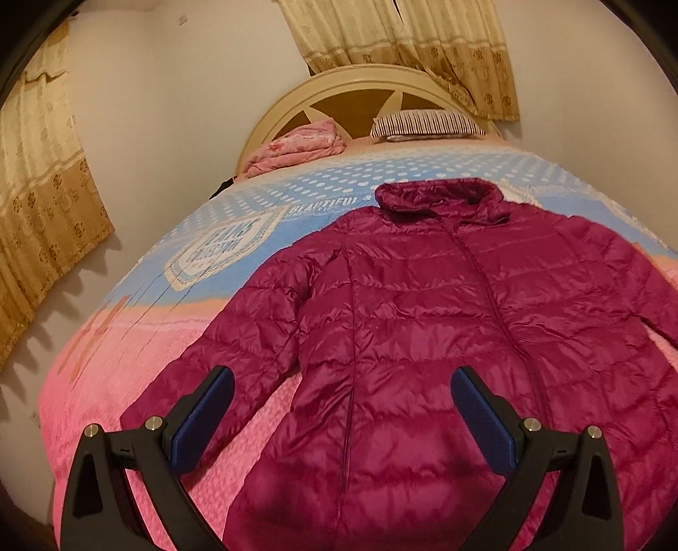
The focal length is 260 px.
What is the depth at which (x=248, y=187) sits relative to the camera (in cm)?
106.3

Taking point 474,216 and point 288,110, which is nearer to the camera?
point 474,216

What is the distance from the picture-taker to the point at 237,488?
6.35 inches

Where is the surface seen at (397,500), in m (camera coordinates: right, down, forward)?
(0.036, 0.133, 0.126)

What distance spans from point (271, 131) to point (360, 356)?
6.121 ft

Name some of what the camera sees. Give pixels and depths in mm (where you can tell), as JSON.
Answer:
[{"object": "bed", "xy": [106, 373]}, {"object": "magenta puffer jacket", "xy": [445, 339], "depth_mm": 213}]

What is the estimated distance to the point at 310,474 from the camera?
0.151 metres

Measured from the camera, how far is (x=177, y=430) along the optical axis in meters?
0.063

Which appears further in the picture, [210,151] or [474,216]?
[210,151]

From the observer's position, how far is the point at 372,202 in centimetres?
55.9

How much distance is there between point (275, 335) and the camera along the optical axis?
0.278 m

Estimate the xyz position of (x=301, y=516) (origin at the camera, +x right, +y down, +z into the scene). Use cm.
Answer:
(-2.7, 15.0, 12.6)

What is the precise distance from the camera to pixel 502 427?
0.065m

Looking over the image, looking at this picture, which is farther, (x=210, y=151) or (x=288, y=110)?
(x=210, y=151)

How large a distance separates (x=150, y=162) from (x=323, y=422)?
83.20 inches

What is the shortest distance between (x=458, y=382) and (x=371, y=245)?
271 millimetres

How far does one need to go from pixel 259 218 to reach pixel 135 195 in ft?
4.715

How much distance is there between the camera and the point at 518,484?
4.0cm
